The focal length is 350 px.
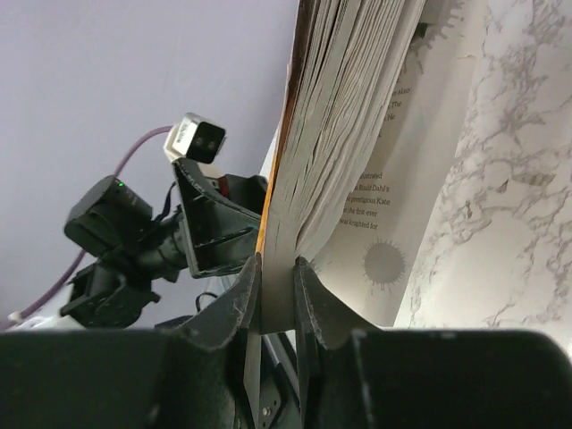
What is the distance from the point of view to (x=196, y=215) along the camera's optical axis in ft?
0.920

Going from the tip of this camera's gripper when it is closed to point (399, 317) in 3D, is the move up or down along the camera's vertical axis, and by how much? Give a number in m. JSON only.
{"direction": "down", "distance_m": 0.073}

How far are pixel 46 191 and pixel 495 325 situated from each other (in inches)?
27.30

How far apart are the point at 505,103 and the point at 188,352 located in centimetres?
31.3

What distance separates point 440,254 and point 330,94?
0.211 m

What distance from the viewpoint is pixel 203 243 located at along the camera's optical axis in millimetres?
278

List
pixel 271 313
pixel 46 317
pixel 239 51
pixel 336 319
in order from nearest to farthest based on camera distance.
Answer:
pixel 336 319
pixel 271 313
pixel 46 317
pixel 239 51

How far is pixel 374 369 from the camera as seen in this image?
0.033 metres

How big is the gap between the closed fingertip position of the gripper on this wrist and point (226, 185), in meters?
0.213

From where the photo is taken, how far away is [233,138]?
0.689 metres

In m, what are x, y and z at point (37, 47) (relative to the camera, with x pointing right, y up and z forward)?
(-0.377, 0.255, 0.527)

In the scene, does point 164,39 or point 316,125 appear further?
point 164,39

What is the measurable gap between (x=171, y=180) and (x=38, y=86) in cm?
25.4

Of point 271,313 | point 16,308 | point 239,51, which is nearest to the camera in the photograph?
point 271,313

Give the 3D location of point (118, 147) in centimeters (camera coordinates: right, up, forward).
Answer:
(-29.9, 12.3, 62.6)

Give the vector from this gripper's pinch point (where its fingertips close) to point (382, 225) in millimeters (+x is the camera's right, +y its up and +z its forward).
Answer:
(46, 16, 8)

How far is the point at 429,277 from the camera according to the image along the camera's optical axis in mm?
298

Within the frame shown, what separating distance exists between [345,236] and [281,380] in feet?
1.188

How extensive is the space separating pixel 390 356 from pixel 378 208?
0.130 meters

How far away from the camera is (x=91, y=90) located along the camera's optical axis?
575mm

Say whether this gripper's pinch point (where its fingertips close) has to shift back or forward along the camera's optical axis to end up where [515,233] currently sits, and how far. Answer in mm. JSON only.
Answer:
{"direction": "forward", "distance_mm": 96}

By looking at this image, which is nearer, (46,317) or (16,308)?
(46,317)

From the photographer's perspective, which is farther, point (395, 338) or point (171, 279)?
point (171, 279)

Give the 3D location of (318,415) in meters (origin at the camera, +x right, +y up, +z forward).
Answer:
(0.007, -0.040, 0.069)

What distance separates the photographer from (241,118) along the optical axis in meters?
0.677

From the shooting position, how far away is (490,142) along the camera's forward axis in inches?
10.82

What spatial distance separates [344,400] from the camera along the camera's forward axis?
0.047 meters
